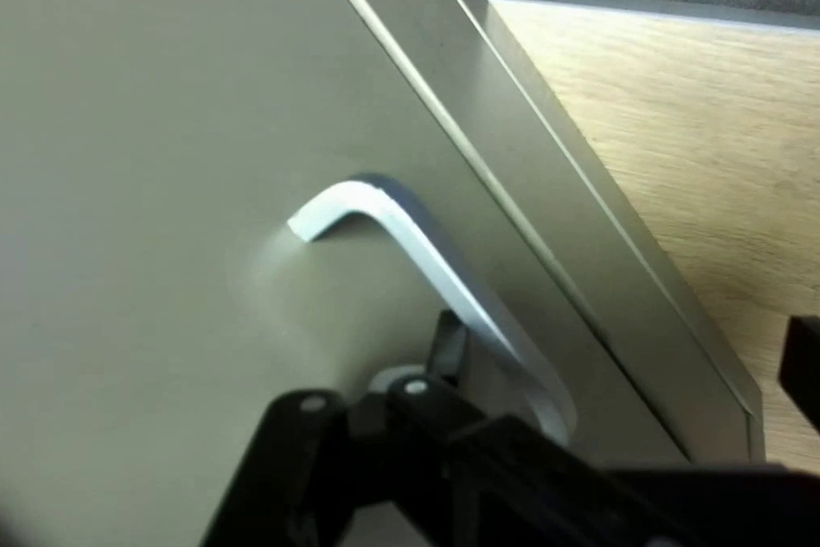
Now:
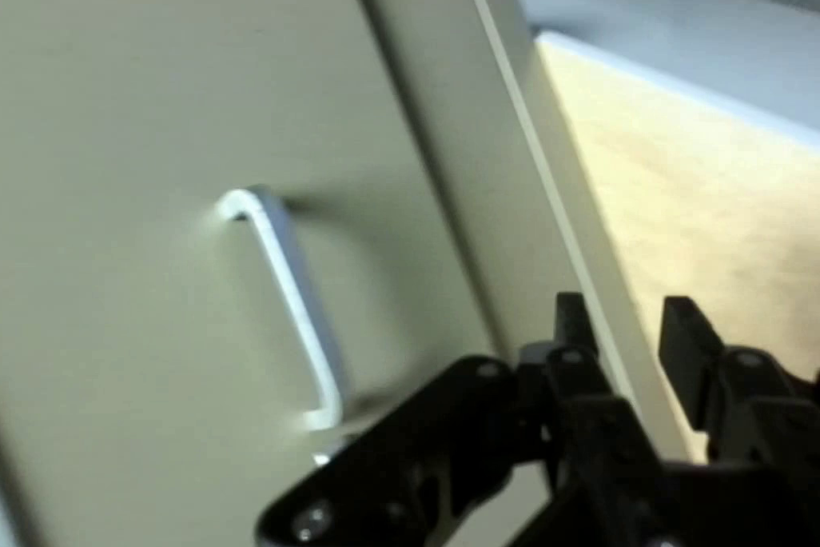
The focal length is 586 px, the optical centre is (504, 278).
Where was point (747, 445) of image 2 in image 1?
on the gripper
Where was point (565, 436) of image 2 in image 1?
on the gripper
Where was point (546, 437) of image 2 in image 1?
on the gripper
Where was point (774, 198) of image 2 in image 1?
[802, 98]
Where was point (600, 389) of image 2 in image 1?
on the gripper
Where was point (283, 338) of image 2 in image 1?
hidden
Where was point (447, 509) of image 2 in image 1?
on the gripper
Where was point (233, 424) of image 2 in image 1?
hidden
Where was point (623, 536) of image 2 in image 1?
on the gripper
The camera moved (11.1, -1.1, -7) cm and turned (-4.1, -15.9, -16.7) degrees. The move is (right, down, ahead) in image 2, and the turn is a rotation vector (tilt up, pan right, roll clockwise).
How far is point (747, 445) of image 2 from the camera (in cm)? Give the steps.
In image 1: it moves with the camera, so can't triangulate
Estimated depth ≈ 10.6 cm
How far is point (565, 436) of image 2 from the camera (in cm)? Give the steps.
In image 1: it moves with the camera, so can't triangulate
Estimated depth ≈ 9.5 cm
